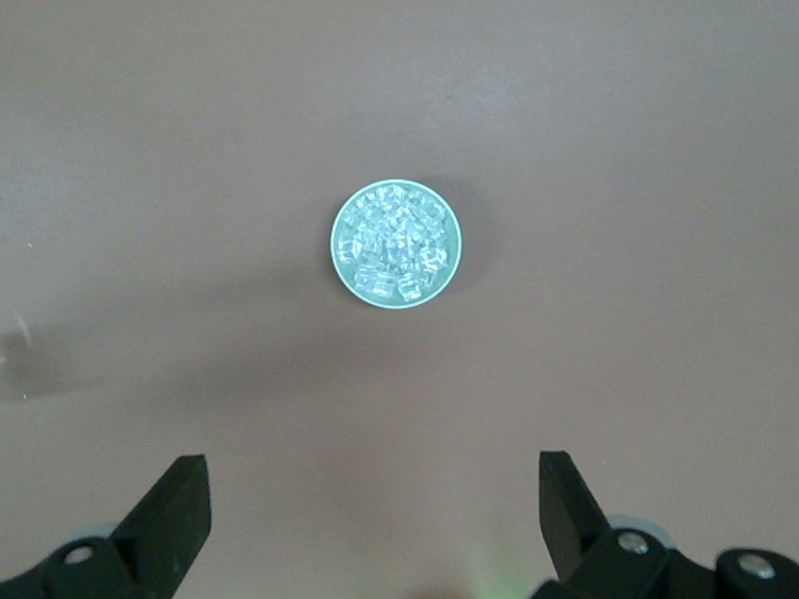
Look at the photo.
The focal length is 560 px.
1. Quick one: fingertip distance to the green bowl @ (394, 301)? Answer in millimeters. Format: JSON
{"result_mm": 436}
